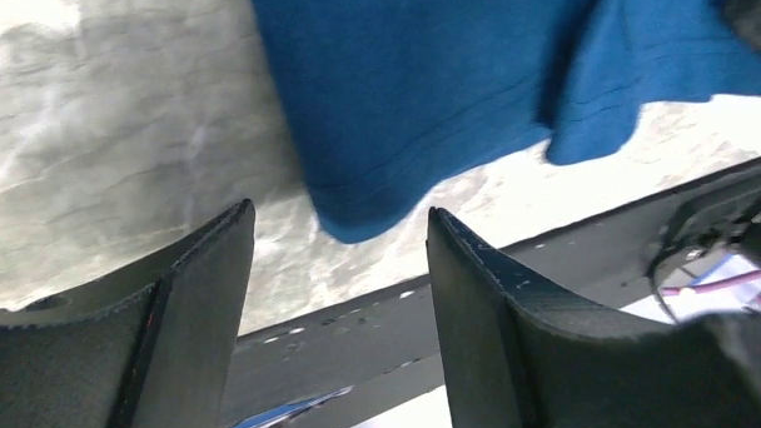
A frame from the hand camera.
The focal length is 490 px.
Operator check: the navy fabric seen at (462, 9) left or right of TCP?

right

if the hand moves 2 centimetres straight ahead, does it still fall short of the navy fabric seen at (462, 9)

yes

